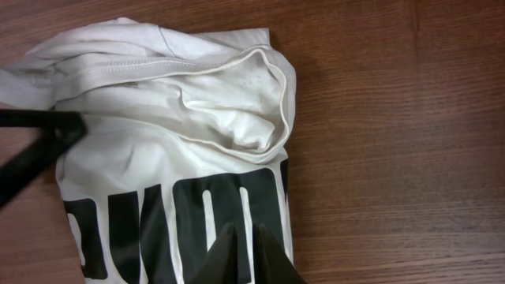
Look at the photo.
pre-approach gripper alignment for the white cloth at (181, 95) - left 0.06m, up 0.02m
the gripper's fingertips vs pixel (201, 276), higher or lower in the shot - higher
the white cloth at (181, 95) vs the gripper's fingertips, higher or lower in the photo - higher
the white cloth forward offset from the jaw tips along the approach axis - 0.14m
